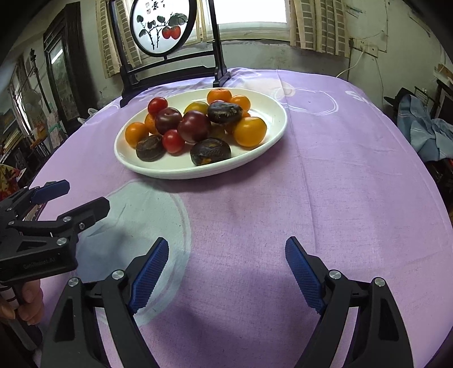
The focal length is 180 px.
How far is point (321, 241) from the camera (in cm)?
12.7
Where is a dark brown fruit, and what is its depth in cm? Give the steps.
Position in the image: (211, 150)
Opposite edges: (190, 154), (229, 146)
Size in pixels = sqrt((229 - 190)**2 + (154 - 146)**2) = 40 px
True size ~ 4.1 cm
Depth = focal length * true size / size in pixels = 180 * 4.1 / 40 = 18.4 cm
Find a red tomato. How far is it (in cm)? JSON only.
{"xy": [173, 143], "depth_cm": 19.9}
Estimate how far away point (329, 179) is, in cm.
16.7
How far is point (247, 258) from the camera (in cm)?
12.9
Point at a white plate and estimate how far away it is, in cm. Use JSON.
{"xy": [272, 109], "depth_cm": 24.6}
